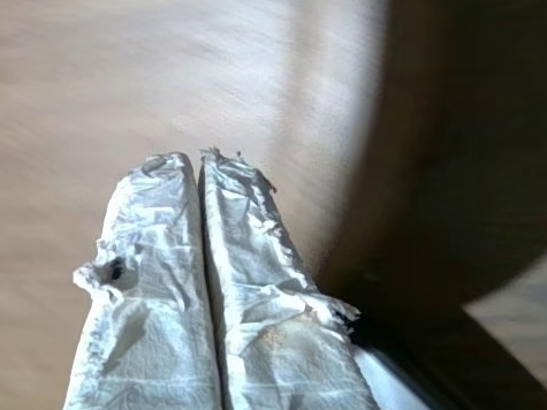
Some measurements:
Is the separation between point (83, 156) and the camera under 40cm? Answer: yes
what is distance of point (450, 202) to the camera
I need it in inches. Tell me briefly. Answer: The camera sees point (450, 202) at a depth of 32.2in.
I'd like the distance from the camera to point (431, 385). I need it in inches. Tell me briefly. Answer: Point (431, 385) appears at a camera distance of 24.3in.
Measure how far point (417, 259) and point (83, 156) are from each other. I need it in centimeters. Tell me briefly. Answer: The actual distance between point (417, 259) and point (83, 156) is close to 62.7cm.
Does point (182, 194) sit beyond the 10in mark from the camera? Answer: no
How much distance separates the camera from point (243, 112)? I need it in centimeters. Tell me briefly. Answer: Looking through the camera, point (243, 112) is about 23.6cm away.
